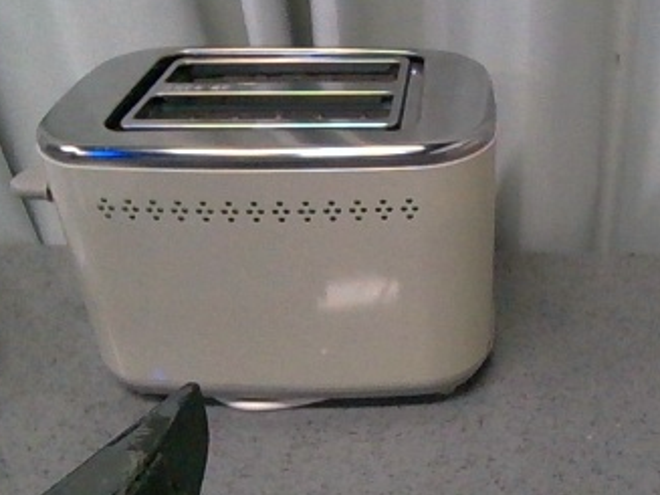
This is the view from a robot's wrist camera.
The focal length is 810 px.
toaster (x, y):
(x=283, y=227)
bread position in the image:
Not in frame
